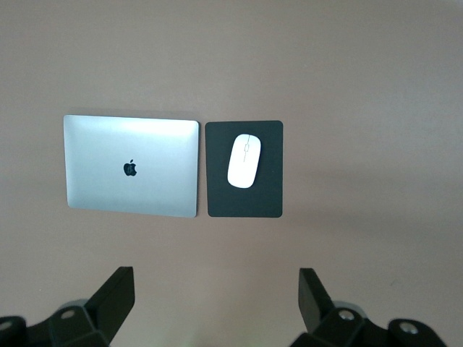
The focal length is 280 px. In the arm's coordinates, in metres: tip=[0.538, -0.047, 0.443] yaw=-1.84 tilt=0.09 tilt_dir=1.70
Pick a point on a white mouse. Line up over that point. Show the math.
White mouse: at (244, 155)
Spot straight below the gripper: (247, 180)
Offset right in the image ~ -0.004 m
Offset up in the image ~ 0.052 m
Image right, in the arm's axes = (cos(yaw), sin(yaw)) = (cos(-1.84), sin(-1.84)) = (-0.266, -0.964)
Image up, in the arm's axes = (-sin(yaw), cos(yaw)) = (0.964, -0.266)
Move = offset right * image right + offset up * image up = -0.004 * (-0.266, -0.964) + 0.052 * (0.964, -0.266) = (0.051, -0.010) m
Goal = tip + move = (0.538, -0.047) + (0.051, -0.010) = (0.589, -0.057) m
Length of the move = sqrt(0.051**2 + (-0.010)**2) = 0.052 m
Already lined up (within 0.02 m)? 0.052 >= 0.02, so no
